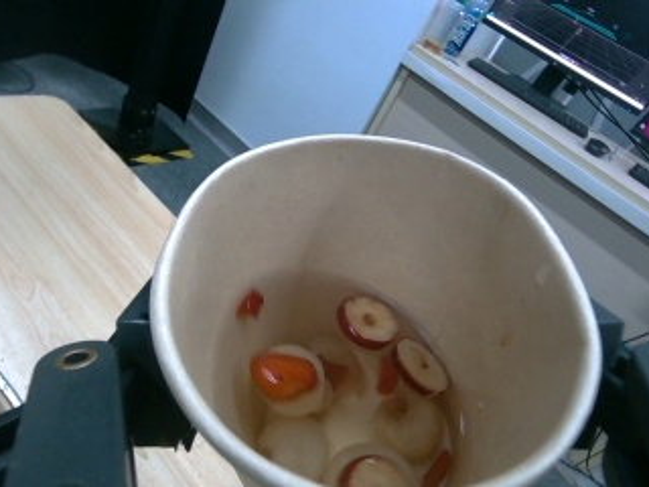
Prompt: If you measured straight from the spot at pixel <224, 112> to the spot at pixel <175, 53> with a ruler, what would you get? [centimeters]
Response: About 34 cm.

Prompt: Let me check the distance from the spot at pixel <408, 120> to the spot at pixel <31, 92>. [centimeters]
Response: ~133 cm

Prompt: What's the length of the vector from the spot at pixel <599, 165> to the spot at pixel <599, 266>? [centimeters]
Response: Roughly 26 cm.

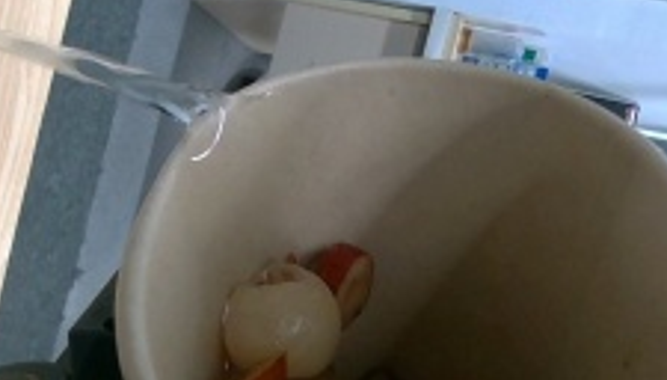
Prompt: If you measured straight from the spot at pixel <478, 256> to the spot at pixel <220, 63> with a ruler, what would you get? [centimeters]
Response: About 191 cm.

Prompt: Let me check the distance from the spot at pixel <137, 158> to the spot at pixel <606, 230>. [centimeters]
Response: ~167 cm

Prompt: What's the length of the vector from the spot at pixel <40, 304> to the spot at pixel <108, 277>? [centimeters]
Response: Roughly 24 cm.

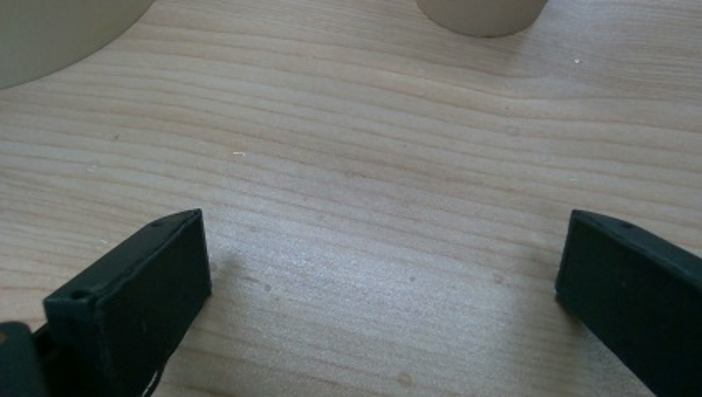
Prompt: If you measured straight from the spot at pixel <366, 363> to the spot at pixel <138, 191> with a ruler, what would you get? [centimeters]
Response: About 9 cm.

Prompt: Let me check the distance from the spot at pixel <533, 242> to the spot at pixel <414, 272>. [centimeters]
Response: ~4 cm

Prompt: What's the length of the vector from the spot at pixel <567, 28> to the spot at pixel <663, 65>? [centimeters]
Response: Roughly 4 cm.

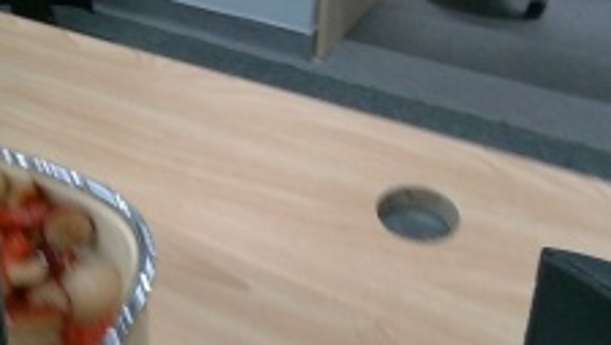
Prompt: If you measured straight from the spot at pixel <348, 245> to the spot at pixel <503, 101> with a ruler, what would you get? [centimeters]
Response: About 131 cm.

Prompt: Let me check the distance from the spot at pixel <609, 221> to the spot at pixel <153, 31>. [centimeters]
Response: ~160 cm

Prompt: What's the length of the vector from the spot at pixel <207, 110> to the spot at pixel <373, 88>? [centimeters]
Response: Roughly 118 cm.

